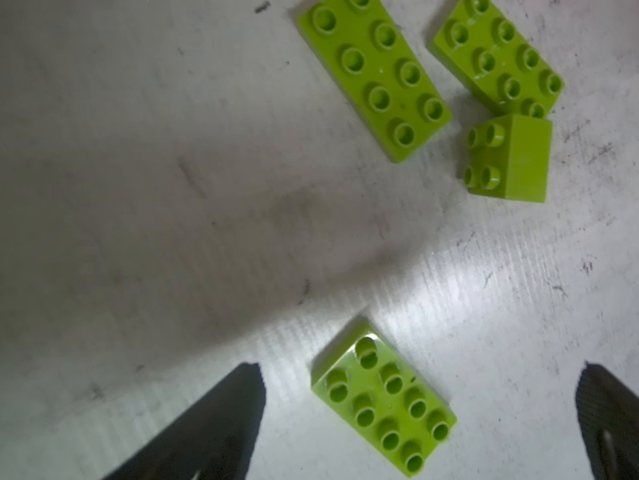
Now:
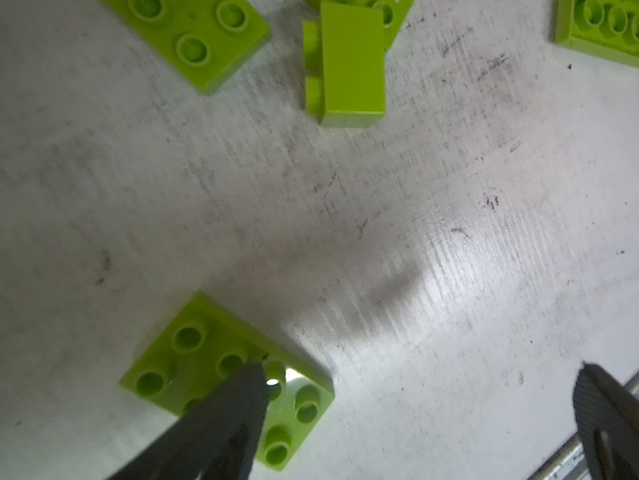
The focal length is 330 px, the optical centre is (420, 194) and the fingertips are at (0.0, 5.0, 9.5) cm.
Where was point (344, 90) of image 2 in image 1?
[518, 181]
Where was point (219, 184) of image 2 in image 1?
[392, 233]
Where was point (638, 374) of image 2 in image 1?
out of view
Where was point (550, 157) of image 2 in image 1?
[637, 233]
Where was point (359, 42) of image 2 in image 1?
[533, 145]
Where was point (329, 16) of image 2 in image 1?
[517, 125]
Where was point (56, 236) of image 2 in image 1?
[277, 264]
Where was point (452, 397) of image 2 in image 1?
[536, 431]
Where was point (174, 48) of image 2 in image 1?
[392, 131]
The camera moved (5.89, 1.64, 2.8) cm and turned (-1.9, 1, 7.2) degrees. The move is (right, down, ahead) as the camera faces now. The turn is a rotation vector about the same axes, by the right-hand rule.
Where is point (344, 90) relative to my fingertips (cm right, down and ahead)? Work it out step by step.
Match in image 1: (518, 181)
Lens distortion: small
Corrected for the turn = (518, 181) rotated by (1.9, -1, -7.2) degrees = (509, 158)
Parallax in x = 509 - 344 = 165 px
Pixels from centre = 509 - 420 = 89 px
Depth = (focal length · move right - pixels from centre · move ahead) / parallax = (330 · 5.89 - 89 · 2.8) / 165 = (1943.7 - 249.2) / 165 = 1694.5 / 165 = 10.3 cm
Right of the camera ≈ -2.4 cm
Down from the camera ≈ -3.0 cm
From the fingertips = (right, down, depth) - fingertips = (-2.4, -3.0, 10.3) - (0.0, 5.0, 9.5) = (-2.4, -8.0, 0.8) cm
Between the fingers? no
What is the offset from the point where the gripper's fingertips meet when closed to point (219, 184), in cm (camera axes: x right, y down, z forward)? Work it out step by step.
Match in image 1: (392, 233)
Lens distortion: small
Corrected for the turn = (392, 233) rotated by (1.9, -1, -7.2) degrees = (391, 226)
Parallax in x = 391 - 219 = 172 px
Pixels from centre = 391 - 420 = -29 px
Depth = (focal length · move right - pixels from centre · move ahead) / parallax = (330 · 5.89 - (-29) · 2.8) / 172 = (1943.7 - (-81.2)) / 172 = 2024.9 / 172 = 11.8 cm
Right of the camera = (x - centre x) · depth / focal length = (219 - 420) · 11.8 / 330 = -7.2 cm
Down from the camera = (y - centre y) · depth / focal length = (184 - 194) · 11.8 / 330 = -0.4 cm
From the fingertips = (right, down, depth) - fingertips = (-7.2, -0.4, 11.8) - (0.0, 5.0, 9.5) = (-7.2, -5.4, 2.3) cm
Between the fingers? no
